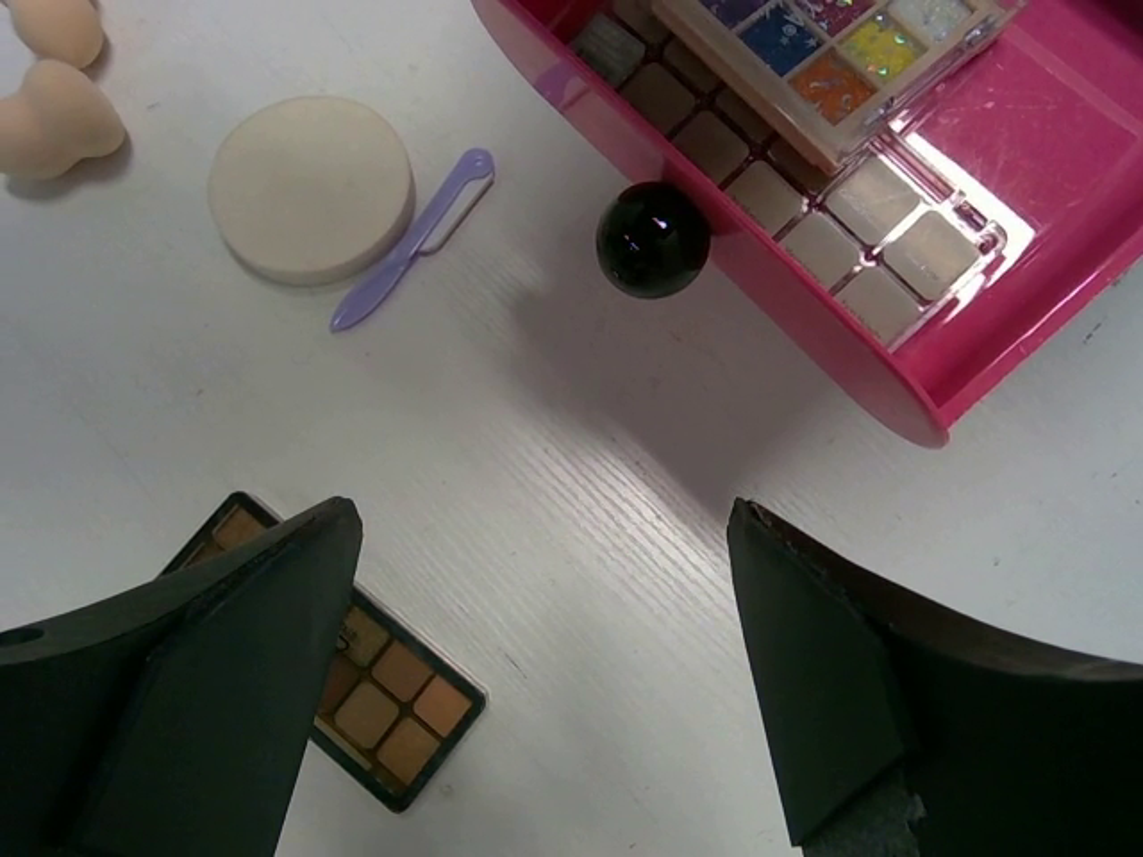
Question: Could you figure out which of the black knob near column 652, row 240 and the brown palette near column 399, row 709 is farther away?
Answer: brown palette

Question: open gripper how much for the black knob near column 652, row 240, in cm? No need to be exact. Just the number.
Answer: 3

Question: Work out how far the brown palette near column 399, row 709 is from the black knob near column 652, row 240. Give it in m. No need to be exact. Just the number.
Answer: 0.19

